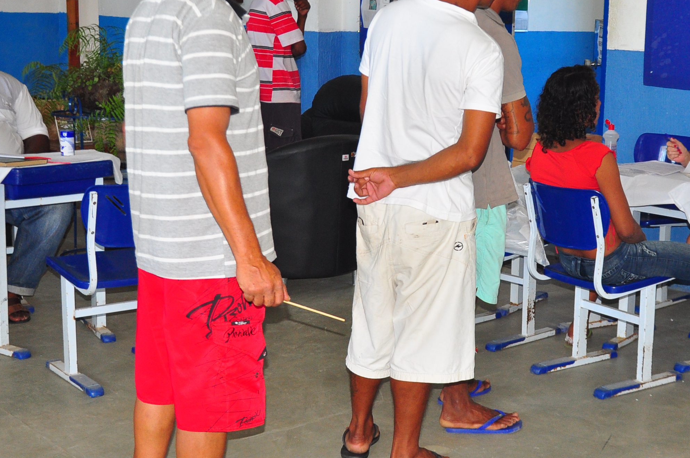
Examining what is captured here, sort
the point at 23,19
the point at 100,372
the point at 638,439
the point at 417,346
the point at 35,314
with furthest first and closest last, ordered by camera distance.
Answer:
the point at 23,19 → the point at 35,314 → the point at 100,372 → the point at 638,439 → the point at 417,346

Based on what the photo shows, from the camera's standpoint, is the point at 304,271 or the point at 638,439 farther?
the point at 304,271

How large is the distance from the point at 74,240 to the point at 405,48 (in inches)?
143

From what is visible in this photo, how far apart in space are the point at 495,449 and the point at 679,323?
5.86 ft

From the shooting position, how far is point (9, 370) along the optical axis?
393 cm

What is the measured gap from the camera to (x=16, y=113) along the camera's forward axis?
470 centimetres

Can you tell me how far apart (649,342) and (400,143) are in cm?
157

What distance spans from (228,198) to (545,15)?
6390 millimetres

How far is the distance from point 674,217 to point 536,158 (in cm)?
109

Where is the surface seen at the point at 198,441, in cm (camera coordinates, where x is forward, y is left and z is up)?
(227, 34, -49)

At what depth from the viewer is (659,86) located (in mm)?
4978

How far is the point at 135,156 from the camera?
7.29 ft

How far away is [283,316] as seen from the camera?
4.64 meters

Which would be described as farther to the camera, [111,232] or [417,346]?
[111,232]

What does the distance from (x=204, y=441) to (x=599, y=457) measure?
4.72 feet

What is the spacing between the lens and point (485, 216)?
11.2 feet

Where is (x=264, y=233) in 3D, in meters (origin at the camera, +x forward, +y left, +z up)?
(2.27, 0.19, -0.01)

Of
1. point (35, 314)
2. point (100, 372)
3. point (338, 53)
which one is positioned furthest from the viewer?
point (338, 53)

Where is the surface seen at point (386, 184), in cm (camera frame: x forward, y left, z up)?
(262, -11, 12)

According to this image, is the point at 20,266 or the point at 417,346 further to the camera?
the point at 20,266

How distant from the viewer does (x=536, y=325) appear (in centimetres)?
447

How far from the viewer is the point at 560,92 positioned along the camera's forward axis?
11.4 ft

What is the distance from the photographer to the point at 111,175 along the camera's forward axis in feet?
13.9
